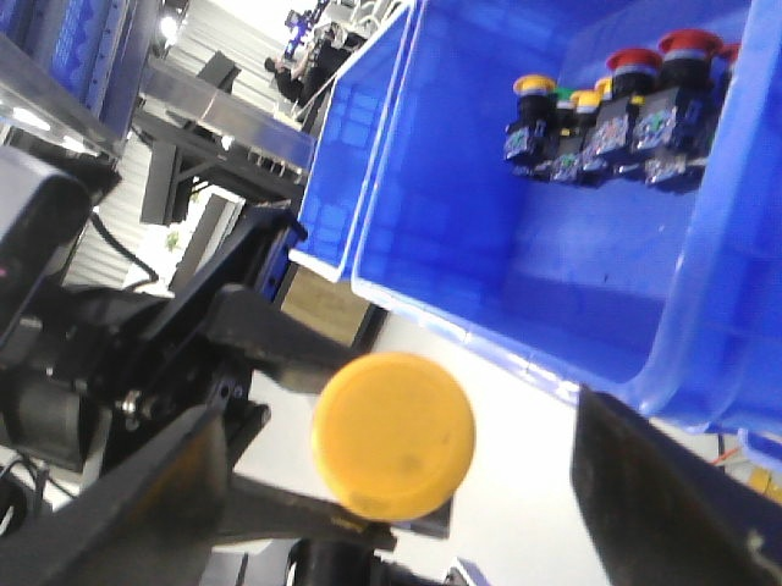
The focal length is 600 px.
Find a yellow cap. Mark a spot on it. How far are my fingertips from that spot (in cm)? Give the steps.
Where the fingertips would meet: pixel (402, 444), depth ≈ 11.7 cm
Yellow cap: pixel (395, 424), depth ≈ 14.0 cm
Forward = object depth - fingertip depth = 14.0 - 11.7 = 2.3 cm
Right of the fingertips ≈ -0.1 cm
Down from the fingertips ≈ 0.2 cm
Straight-line distance = √(forward² + right² + down²) = √(2.3² + (-0.1)² + 0.2²) = 2.3 cm
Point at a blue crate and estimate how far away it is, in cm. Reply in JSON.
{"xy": [335, 202], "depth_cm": 103.8}
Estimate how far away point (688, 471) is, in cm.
8.3
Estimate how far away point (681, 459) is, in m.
0.086
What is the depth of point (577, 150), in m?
0.515
